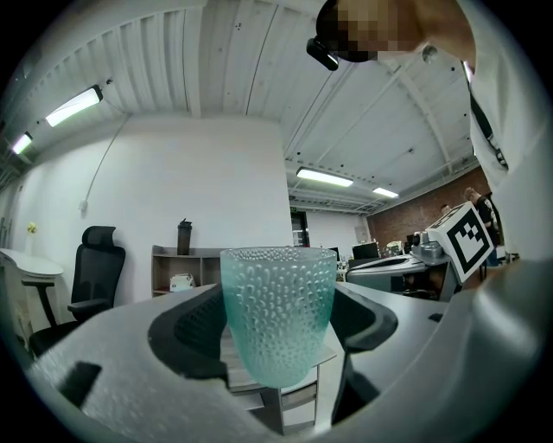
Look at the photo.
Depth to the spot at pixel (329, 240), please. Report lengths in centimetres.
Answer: About 410.4 centimetres.
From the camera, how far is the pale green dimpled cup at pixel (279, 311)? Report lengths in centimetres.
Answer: About 7.7 centimetres.
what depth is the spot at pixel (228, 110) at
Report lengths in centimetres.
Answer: About 125.9 centimetres.
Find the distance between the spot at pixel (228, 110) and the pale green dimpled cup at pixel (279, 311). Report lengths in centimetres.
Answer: About 193.5 centimetres.
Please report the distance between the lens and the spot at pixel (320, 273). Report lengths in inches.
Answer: About 3.1 inches.
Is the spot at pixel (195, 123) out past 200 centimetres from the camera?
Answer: No.
